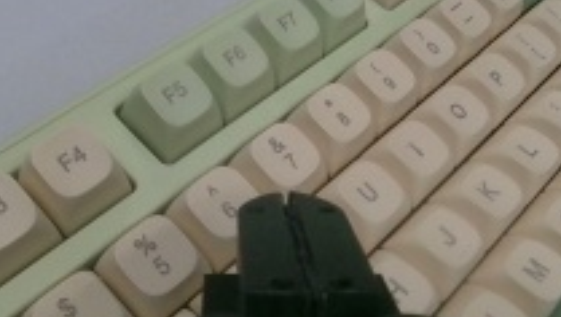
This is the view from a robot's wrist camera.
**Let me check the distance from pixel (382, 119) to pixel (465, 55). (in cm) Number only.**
3.8

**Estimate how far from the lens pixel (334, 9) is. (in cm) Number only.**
16.1

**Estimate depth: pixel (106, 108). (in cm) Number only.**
13.6

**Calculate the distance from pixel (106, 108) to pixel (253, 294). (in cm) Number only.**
7.6

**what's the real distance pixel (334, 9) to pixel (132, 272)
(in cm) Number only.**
9.1

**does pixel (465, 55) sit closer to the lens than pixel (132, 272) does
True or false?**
false

